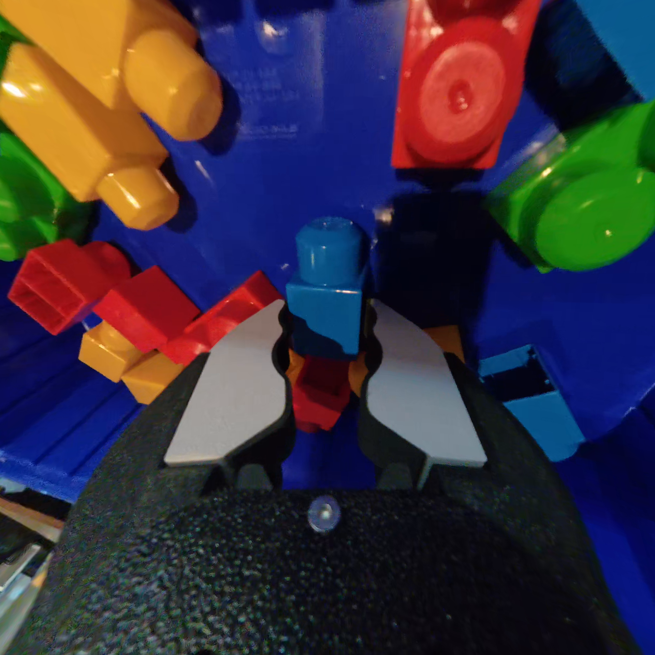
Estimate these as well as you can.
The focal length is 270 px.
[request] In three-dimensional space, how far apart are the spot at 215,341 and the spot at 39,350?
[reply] ~17.3 centimeters
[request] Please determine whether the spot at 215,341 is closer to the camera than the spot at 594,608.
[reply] No
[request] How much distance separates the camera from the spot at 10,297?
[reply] ~16.3 centimeters
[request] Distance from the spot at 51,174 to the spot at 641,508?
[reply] ~32.8 centimeters
